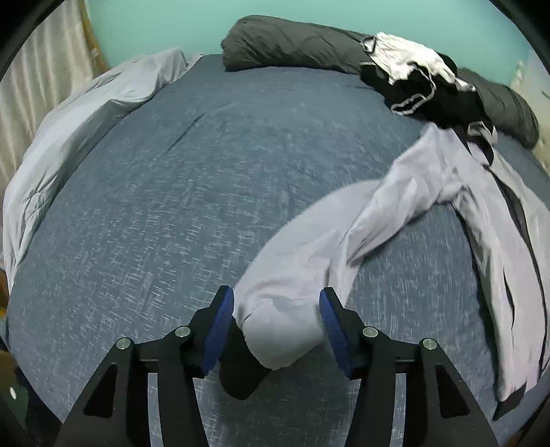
Depth ordering question: the surface at (239, 380) in front of the surface at (367, 91) relative to the camera? Answer yes or no.
Yes
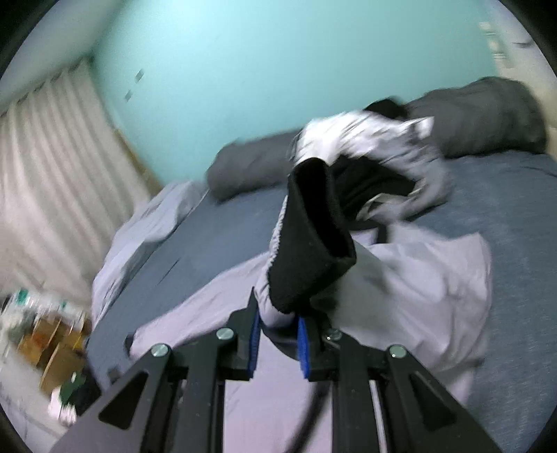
Depth ordering question: the surface at (109, 208) in front of the surface at (213, 102) relative to the camera? Answer yes or no.
No
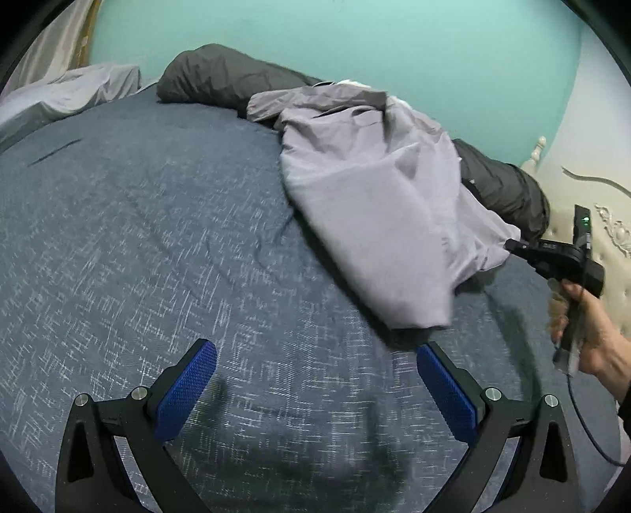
Depth ordering question: the surface at (248, 411) in front of the surface at (328, 135) relative to the camera? Answer yes or no.
Yes
